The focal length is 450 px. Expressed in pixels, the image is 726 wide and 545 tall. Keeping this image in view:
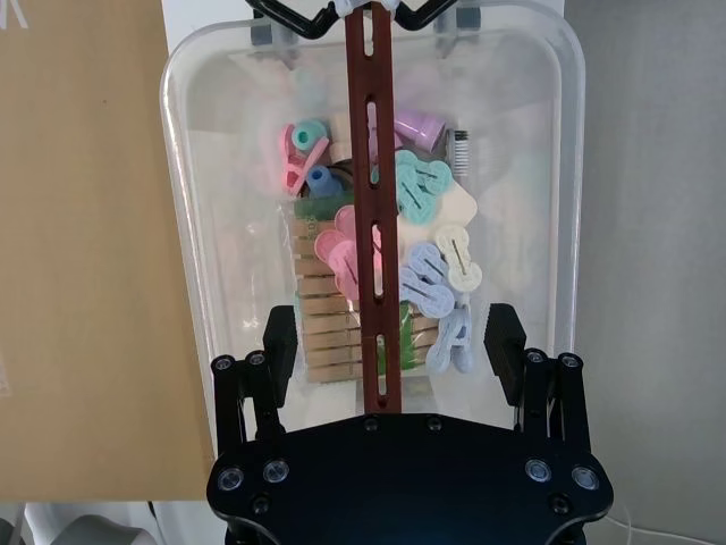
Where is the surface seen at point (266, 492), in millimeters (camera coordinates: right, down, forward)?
(-22, 52, 105)

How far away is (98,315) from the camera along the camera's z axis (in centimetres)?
44.5

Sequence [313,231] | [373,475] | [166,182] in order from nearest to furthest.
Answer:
[373,475] → [313,231] → [166,182]

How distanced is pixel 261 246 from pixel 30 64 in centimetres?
26.9

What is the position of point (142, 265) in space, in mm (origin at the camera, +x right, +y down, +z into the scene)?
(-213, -8, 432)

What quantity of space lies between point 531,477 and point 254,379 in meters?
0.09

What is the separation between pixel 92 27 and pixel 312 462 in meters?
0.43

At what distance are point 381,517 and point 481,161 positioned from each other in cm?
30.3

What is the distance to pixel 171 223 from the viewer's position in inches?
16.64

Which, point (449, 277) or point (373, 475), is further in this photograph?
point (449, 277)

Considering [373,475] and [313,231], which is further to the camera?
[313,231]

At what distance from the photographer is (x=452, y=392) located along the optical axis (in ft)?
1.24

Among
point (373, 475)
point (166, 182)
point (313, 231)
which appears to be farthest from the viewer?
point (166, 182)

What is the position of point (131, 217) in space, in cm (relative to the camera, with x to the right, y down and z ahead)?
(-21.9, -5.3, 42.1)

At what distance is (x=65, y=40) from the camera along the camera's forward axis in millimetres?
384

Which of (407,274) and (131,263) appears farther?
(131,263)

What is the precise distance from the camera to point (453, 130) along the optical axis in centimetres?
34.0

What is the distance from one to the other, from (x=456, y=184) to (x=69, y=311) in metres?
0.40

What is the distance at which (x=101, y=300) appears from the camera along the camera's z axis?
441 millimetres

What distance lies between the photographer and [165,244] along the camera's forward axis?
428 mm

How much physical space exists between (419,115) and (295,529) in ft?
0.99

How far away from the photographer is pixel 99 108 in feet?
1.30

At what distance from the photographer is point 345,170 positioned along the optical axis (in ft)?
1.09
